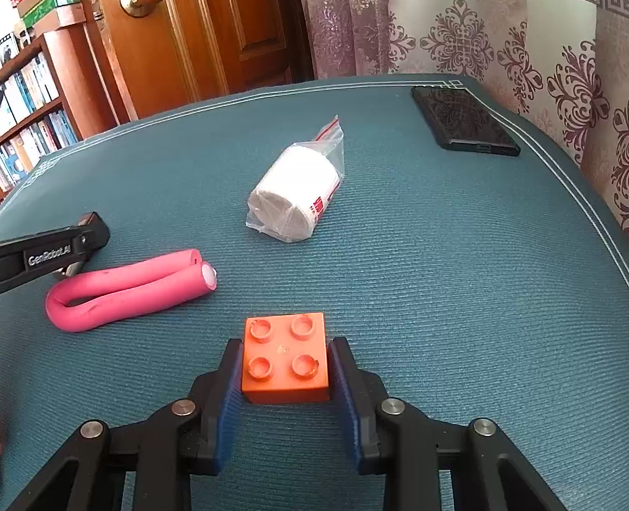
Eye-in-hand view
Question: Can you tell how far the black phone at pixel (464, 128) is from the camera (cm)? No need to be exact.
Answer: 24 cm

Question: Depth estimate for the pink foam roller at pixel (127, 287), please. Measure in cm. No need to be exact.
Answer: 15 cm

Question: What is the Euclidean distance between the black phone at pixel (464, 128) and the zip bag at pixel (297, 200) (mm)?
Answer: 194 mm

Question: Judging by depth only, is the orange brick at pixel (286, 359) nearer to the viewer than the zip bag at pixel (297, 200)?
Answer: Yep

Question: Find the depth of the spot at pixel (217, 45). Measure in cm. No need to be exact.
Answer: 51 cm

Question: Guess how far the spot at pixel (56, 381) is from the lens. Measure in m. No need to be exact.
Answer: 0.12 m

